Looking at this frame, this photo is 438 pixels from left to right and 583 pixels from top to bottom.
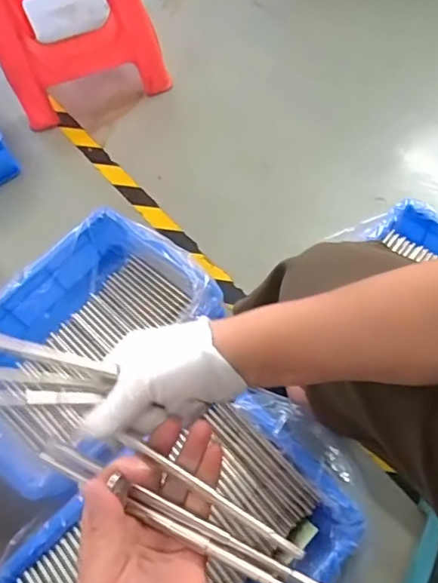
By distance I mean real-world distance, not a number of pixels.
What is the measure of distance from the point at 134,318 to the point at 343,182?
0.556 metres

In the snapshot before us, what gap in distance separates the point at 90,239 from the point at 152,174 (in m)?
0.460

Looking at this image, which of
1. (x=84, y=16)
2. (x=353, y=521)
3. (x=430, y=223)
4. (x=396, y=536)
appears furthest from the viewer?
(x=84, y=16)

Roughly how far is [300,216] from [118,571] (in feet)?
3.441

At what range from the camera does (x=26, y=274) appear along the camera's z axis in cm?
91.7

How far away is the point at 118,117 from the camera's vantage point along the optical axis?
4.335 feet

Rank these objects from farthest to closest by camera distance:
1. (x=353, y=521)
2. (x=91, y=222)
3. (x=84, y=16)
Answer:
(x=84, y=16) → (x=91, y=222) → (x=353, y=521)

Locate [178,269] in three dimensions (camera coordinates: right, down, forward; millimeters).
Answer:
(-68, -39, 884)

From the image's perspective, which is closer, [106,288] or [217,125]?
[106,288]

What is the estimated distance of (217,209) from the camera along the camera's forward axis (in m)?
1.372

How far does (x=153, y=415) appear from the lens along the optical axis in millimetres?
371

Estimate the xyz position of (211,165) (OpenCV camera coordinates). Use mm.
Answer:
(-19, -337, 1336)

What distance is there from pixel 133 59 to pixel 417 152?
2.350 feet

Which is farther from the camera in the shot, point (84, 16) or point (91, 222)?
point (84, 16)

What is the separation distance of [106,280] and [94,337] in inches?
4.71

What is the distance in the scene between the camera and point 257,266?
1.420 m

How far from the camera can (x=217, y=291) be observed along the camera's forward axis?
2.832 feet

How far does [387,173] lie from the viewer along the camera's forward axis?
42.33 inches

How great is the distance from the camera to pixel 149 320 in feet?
3.137

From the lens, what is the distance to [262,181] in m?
1.231

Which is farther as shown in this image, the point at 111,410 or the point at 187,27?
the point at 187,27

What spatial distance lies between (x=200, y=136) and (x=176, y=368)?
1.069 m

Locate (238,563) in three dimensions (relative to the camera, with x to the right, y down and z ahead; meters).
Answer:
(0.013, 0.173, 0.339)
